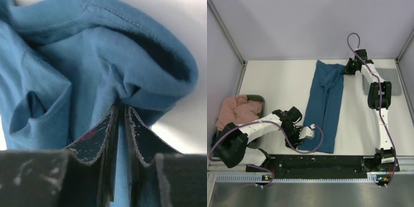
In the left-right direction, how far is the shirt located at (60, 55) from the fingers?
left by 5.1cm
After a 3.8cm push forward along its pointing axis, is the end effector still shy of the shirt located at (60, 55)? Yes or no?
yes
